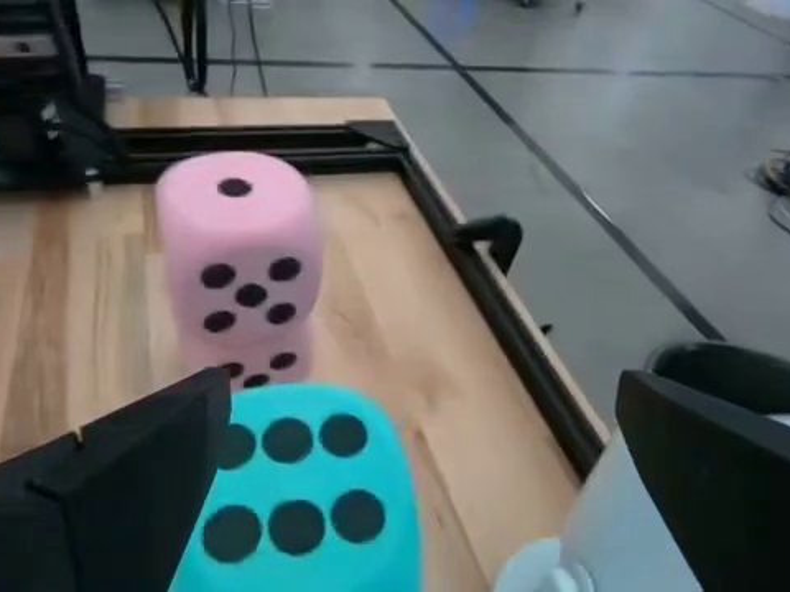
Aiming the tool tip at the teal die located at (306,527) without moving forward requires 3.2 cm left and 6.5 cm down.
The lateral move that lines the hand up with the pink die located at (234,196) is 8.2 cm left.
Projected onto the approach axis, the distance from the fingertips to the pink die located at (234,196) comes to 17.4 cm.
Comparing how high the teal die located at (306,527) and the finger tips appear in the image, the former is lower.
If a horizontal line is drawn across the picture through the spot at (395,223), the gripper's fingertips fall below it.
